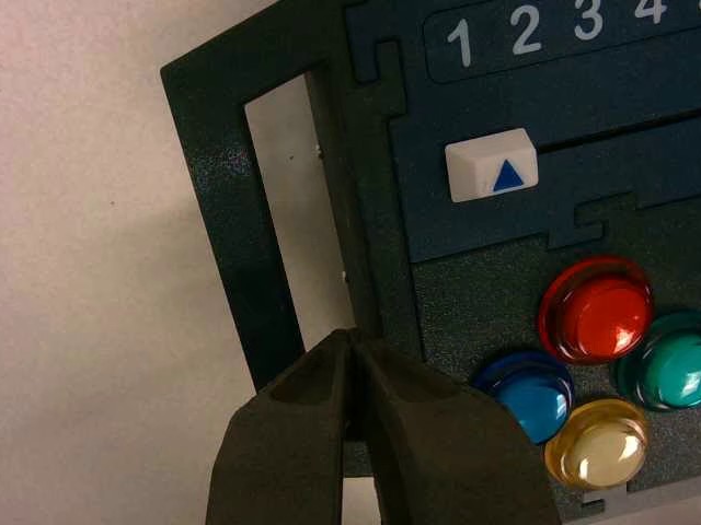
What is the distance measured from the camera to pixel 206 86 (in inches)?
3.98

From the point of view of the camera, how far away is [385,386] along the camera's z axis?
0.320ft

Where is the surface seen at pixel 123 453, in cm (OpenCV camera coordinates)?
(-11.4, 9.6, 22.9)

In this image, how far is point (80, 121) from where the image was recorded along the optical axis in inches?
7.24

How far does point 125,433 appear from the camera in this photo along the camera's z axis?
8.91 inches

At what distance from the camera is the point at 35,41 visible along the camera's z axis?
173 mm

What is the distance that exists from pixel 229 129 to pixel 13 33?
13.3 cm

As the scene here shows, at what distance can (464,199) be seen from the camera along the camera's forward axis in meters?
0.115

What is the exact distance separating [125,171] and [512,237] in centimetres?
15.5

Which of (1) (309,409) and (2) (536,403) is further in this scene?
(2) (536,403)

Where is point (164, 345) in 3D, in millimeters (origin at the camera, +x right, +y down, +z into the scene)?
(-87, 39, 217)

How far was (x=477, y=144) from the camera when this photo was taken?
0.371 ft

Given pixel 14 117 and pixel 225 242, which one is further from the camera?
pixel 14 117

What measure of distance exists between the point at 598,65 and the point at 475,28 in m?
0.032

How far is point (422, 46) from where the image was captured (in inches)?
4.20

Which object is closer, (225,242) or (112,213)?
(225,242)

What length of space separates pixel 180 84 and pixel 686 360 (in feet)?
0.497

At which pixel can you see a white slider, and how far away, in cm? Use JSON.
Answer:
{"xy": [491, 166], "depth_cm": 11.0}
